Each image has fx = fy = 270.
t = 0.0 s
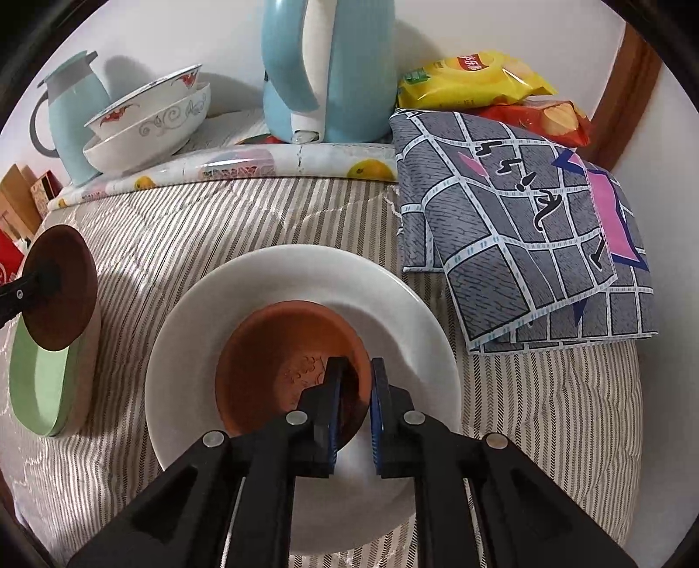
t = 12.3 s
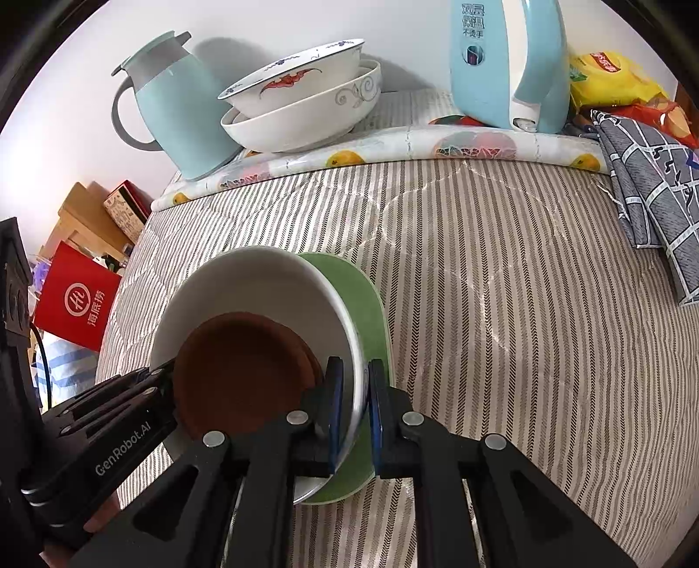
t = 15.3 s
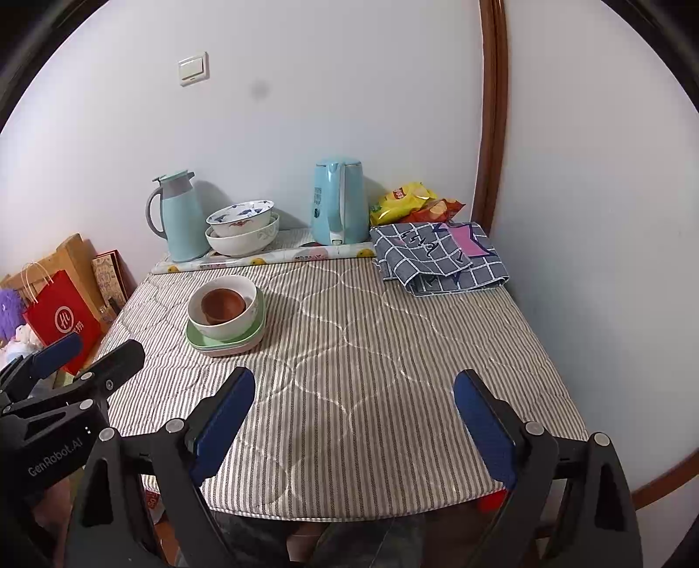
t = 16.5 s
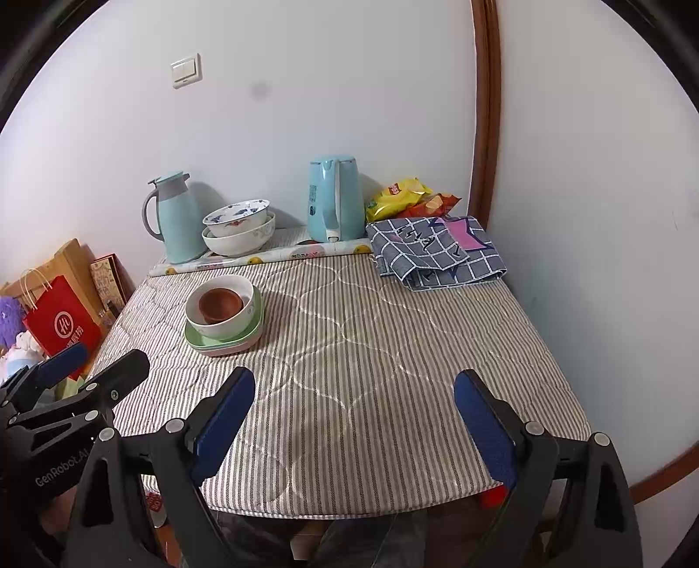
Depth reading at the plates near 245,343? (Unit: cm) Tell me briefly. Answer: 38.2 cm or so.
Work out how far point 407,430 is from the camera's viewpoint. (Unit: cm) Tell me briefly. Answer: The camera is 30.0 cm from point 407,430.
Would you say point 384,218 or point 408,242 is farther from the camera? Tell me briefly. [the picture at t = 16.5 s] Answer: I'd go with point 384,218.
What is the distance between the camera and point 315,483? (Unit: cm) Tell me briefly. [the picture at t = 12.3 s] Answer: Around 8.3 cm.
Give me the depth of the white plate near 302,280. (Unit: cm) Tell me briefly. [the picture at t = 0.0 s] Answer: The camera is 11.8 cm from the white plate near 302,280.
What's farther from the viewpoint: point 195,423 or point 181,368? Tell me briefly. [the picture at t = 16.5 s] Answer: It would be point 181,368.
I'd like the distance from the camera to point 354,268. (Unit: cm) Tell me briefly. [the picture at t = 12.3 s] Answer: About 14.7 cm from the camera.
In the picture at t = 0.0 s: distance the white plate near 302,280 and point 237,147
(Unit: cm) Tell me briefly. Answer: They're about 18.8 cm apart.
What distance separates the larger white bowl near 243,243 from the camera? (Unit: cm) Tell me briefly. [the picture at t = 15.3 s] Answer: I'd say 56.2 cm.
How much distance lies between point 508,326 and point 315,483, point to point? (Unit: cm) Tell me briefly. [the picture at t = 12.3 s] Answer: 14.1 cm
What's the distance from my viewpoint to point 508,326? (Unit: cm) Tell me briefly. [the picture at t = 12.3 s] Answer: Somewhere near 15.1 cm.
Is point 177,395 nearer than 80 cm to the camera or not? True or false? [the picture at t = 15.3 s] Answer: True.
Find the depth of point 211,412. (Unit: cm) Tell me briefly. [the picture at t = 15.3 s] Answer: I'd estimate 7.7 cm.
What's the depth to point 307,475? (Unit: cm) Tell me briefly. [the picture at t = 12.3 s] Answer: About 6.4 cm from the camera.
